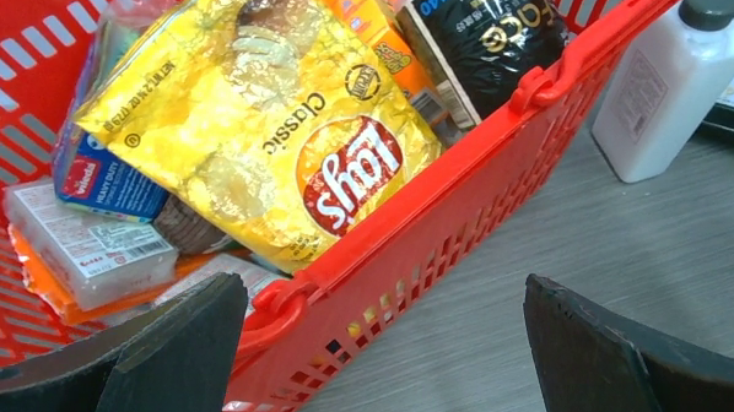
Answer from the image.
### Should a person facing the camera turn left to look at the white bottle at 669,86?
yes

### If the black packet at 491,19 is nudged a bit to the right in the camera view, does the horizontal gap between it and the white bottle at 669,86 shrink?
yes

